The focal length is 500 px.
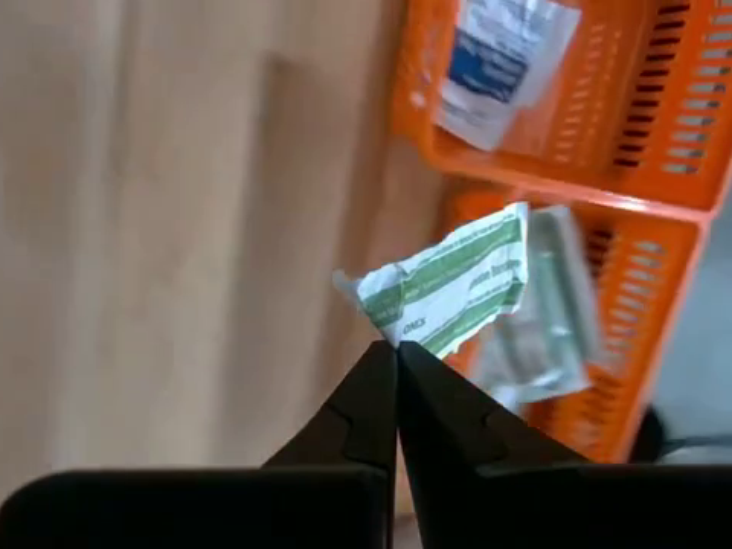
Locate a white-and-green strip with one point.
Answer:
[459, 285]

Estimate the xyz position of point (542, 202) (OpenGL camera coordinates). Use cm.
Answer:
(7.6, 3.1, -21.7)

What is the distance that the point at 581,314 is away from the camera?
232 millimetres

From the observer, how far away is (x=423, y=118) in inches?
6.33

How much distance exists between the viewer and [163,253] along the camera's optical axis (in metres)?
0.188

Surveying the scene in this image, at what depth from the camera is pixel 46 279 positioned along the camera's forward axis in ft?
0.570

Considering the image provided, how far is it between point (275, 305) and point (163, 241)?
0.053 metres

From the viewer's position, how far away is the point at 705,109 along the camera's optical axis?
21.8 cm

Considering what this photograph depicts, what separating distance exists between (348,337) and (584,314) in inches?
4.35

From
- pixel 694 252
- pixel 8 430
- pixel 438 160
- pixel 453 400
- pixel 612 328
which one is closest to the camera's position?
pixel 453 400

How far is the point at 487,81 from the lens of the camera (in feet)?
0.655

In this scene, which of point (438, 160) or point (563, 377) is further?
point (563, 377)

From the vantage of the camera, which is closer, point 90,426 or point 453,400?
point 453,400

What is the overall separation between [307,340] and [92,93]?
12.8cm

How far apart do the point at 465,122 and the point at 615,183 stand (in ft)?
0.296

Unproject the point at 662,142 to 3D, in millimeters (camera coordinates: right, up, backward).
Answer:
(138, 61, -232)

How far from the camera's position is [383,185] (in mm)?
215

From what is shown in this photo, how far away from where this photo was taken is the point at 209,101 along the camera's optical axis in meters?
0.178
